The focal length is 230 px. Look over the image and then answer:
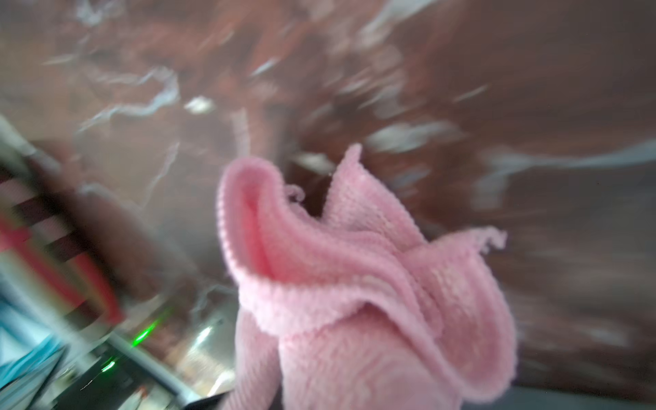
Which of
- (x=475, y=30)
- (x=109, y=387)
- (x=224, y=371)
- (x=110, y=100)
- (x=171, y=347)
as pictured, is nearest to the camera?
(x=475, y=30)

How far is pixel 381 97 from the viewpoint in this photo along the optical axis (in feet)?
0.205

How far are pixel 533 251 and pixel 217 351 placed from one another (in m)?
0.210

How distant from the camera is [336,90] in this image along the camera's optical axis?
6.6cm

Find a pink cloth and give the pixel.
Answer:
(355, 284)

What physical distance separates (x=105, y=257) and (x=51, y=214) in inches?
2.06

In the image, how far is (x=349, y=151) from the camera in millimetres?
72

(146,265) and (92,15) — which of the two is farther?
(146,265)

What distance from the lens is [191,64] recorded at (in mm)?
81

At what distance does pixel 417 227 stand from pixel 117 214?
0.590ft

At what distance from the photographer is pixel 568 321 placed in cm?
6.9

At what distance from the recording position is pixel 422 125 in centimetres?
6.2

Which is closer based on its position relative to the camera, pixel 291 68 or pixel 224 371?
pixel 291 68

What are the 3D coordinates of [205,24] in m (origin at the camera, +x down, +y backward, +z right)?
(-0.052, -0.073, -0.037)

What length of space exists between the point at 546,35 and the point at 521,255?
0.052 meters

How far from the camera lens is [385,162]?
0.070m

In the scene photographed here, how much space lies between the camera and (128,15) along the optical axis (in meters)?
0.082

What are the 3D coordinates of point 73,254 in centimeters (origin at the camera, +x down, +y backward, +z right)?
(4.0, -18.5, -20.1)
